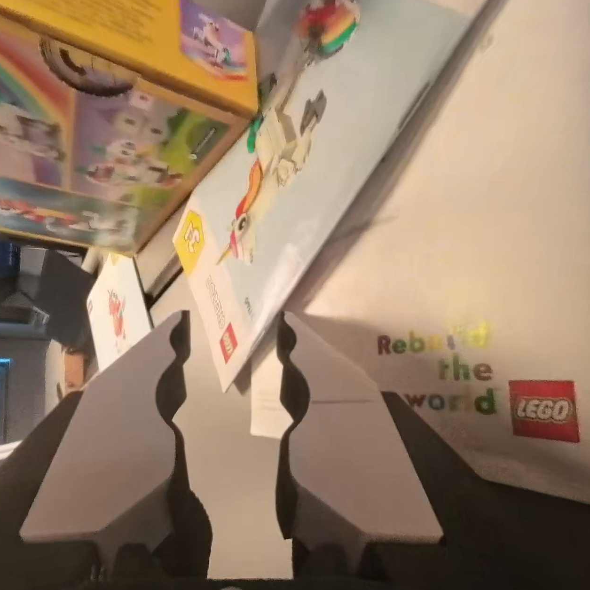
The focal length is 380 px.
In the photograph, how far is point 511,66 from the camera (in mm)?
106

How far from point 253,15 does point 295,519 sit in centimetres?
23.0

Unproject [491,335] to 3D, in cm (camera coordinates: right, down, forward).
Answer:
(4.5, 1.1, 9.8)

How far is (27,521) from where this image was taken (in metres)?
0.053

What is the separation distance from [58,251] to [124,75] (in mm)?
357

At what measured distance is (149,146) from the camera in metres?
0.194

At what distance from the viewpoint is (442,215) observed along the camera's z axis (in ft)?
0.370

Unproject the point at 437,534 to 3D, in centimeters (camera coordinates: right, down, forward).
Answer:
(2.3, 4.1, 6.2)

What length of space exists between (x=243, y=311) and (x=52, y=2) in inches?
5.17

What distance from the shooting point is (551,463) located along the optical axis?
3.36 inches

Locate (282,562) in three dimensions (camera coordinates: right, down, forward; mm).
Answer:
(-6, 109, 140)

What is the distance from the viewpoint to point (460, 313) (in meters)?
0.105

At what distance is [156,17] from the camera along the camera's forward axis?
16.3 cm

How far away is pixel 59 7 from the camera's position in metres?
0.135

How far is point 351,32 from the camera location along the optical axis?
0.492 ft
